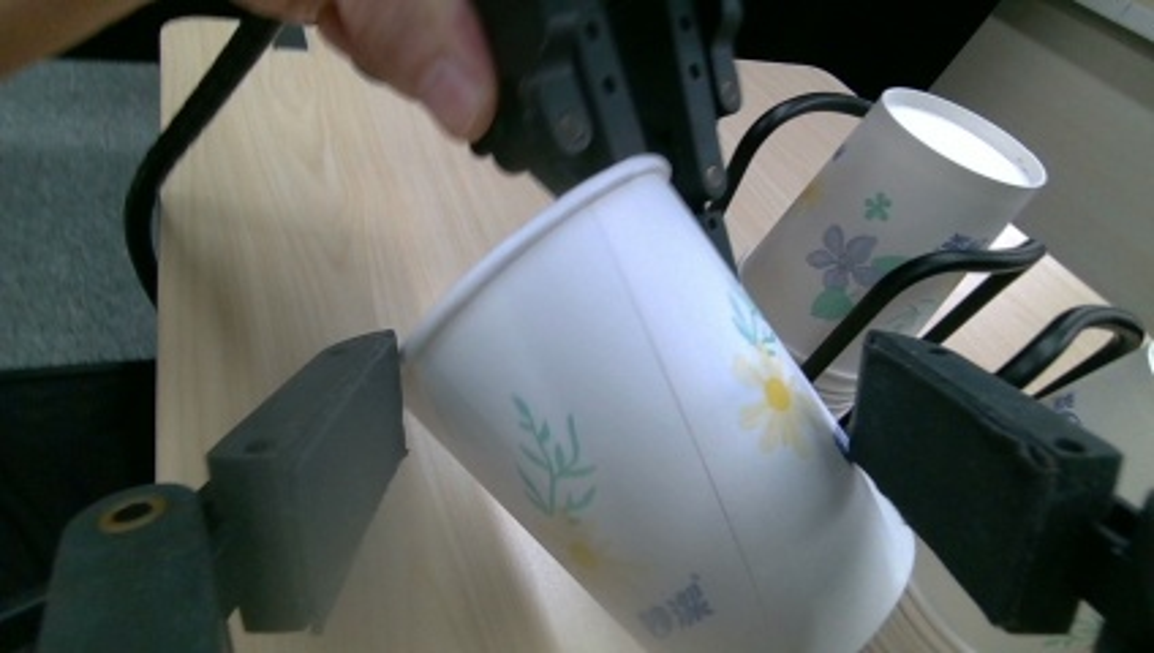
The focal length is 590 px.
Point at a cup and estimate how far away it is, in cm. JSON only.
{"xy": [654, 447], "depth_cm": 9.4}
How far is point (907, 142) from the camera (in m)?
0.169
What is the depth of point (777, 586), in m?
0.098
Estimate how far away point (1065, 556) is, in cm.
6.2
